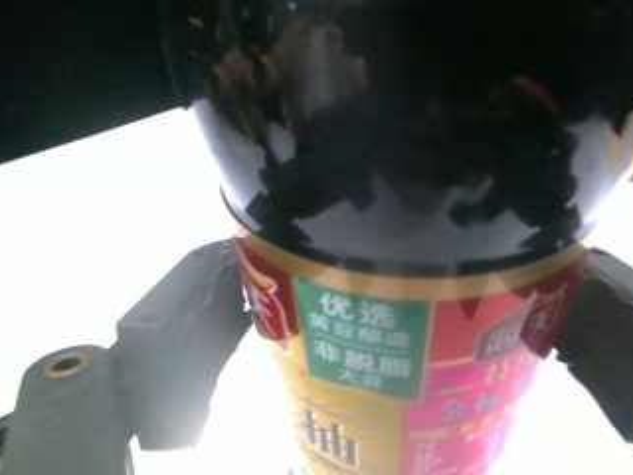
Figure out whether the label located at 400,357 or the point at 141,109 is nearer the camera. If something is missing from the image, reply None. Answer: The label located at 400,357.
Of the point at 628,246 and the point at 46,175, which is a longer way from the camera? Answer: The point at 46,175.
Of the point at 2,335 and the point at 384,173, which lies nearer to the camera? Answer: The point at 384,173.
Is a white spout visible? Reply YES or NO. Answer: NO.
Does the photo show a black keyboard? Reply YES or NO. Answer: NO.
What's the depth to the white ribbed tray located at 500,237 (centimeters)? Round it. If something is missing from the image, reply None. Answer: None
